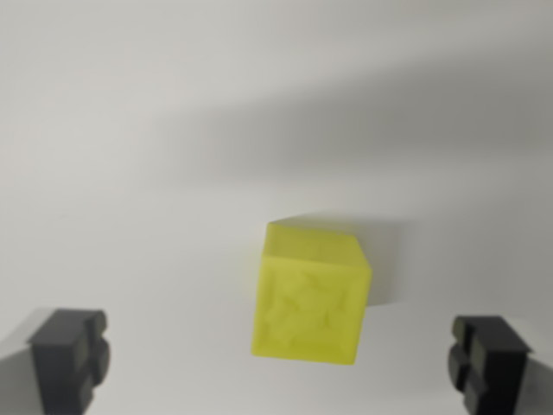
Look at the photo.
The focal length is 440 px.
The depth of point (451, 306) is 277 mm.
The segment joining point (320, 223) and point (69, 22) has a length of 174 mm.
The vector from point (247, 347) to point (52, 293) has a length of 127 mm.
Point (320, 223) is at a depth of 262 mm.
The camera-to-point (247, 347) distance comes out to 286 mm.
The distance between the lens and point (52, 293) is 276 mm.
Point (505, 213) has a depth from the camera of 260 mm.
